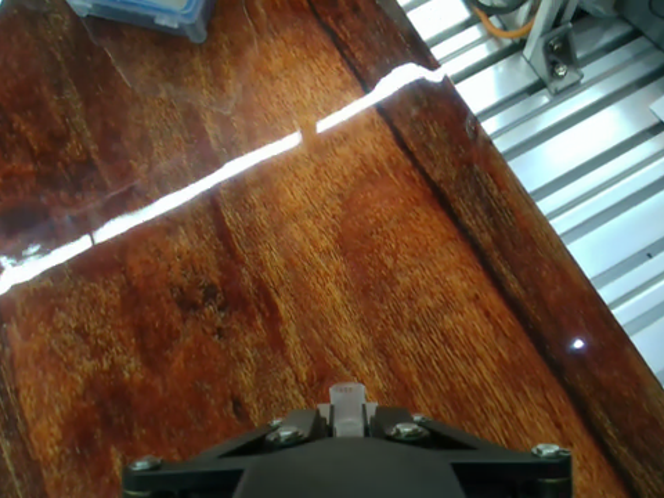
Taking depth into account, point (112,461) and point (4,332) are 13.0 centimetres apart.
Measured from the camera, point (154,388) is 46.3 centimetres away.
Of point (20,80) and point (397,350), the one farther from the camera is point (20,80).
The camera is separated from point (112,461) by 45.0 centimetres.
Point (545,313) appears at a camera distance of 45.7 centimetres.
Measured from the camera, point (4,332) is 48.3 centimetres away.
